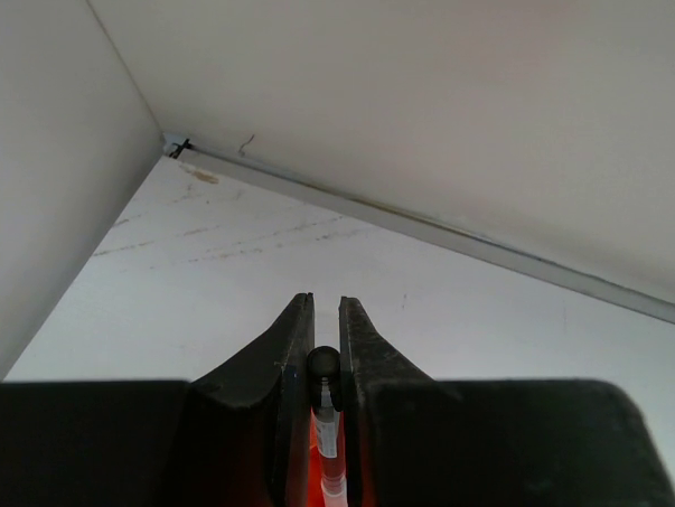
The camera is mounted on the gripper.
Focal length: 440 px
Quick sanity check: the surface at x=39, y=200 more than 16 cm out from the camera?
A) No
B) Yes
B) Yes

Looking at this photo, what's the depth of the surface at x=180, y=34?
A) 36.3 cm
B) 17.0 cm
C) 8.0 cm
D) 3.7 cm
A) 36.3 cm

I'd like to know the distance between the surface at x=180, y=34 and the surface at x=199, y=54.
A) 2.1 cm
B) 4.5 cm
A) 2.1 cm

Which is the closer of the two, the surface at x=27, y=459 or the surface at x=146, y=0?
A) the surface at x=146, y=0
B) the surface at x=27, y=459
B) the surface at x=27, y=459

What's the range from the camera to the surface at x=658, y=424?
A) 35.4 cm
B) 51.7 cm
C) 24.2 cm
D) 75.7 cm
A) 35.4 cm

